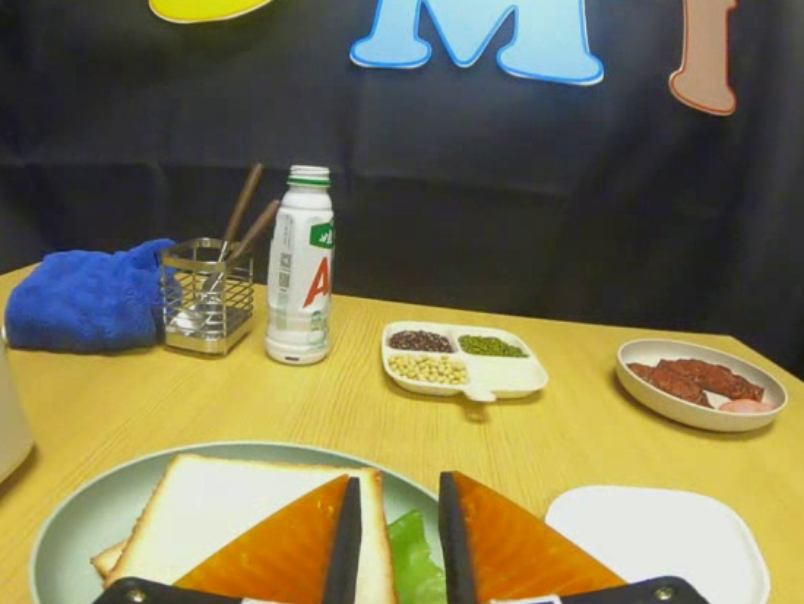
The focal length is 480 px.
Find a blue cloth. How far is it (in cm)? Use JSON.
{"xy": [82, 307], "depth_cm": 38.7}
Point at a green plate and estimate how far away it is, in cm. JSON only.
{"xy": [89, 524], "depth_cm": 17.6}
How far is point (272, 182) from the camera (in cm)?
63.4
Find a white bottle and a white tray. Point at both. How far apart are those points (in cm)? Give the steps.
White bottle: at (304, 220), depth ≈ 41.0 cm
White tray: at (505, 378), depth ≈ 43.1 cm
Difference across the image ≈ 24.4 cm
Depth difference = 43.1 - 41.0 = 2.1 cm
Distance = √(difference across the image² + depth difference²) = √(24.4² + 2.1²) = 24.5 cm
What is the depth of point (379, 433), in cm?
34.5
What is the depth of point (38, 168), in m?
0.639
